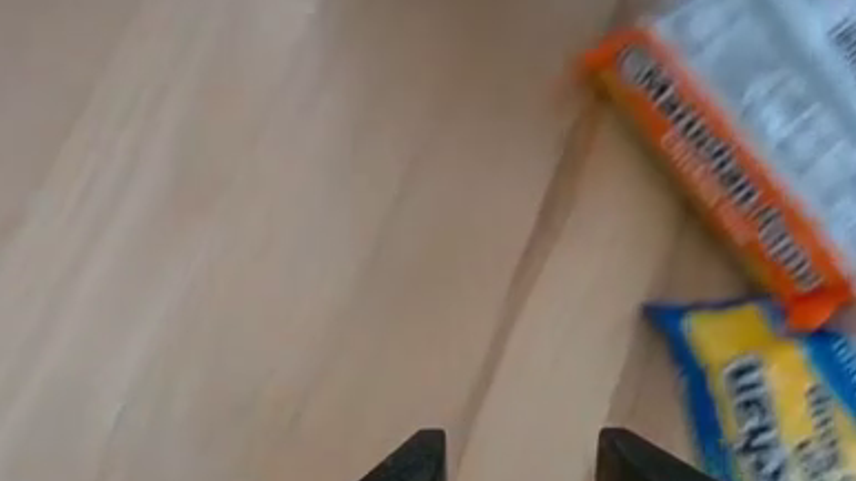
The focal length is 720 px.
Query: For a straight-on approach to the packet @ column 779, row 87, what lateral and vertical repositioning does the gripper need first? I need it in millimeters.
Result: right: 93mm; up: 56mm
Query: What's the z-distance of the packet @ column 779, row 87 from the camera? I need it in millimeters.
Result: approximately 234mm
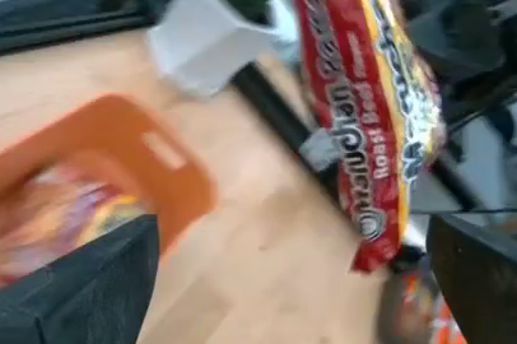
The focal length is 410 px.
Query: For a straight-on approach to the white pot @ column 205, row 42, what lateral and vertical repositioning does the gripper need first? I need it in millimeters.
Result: left: 81mm; up: 20mm
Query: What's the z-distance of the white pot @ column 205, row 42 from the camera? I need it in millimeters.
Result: approximately 504mm
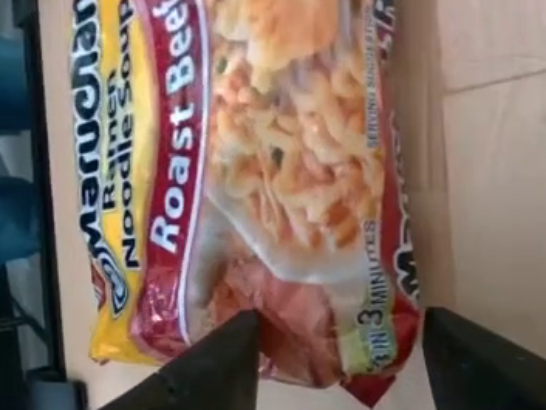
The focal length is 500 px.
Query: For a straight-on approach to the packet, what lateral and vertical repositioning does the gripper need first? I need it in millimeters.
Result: left: 20mm; up: 28mm
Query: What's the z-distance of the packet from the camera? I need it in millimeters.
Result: approximately 101mm
